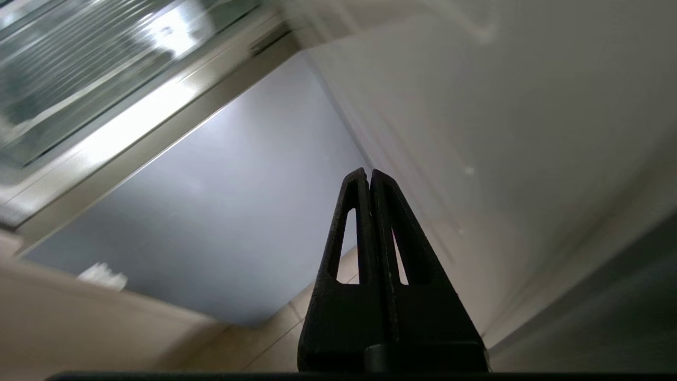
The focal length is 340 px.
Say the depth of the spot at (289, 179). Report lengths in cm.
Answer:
79.7
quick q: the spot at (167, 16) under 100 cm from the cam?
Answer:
yes
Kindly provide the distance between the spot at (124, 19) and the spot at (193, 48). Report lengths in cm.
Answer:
10.0
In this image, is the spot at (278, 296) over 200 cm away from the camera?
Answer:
no
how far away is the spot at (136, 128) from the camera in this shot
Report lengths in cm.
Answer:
57.7
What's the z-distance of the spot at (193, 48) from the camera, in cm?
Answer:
56.6
